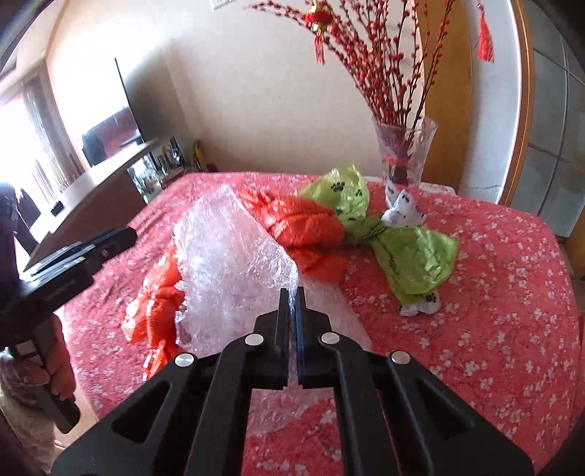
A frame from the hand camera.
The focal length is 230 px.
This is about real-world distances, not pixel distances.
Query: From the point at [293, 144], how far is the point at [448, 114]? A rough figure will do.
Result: ~23 inches
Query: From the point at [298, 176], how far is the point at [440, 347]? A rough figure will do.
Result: ~11 inches
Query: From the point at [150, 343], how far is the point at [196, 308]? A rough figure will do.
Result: ~2 inches
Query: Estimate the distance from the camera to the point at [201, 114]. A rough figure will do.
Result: ~35 inches
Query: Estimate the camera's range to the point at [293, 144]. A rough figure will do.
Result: ~33 inches
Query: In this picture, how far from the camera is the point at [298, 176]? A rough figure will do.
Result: ~13 inches
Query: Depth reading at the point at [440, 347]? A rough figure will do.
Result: ~5 inches
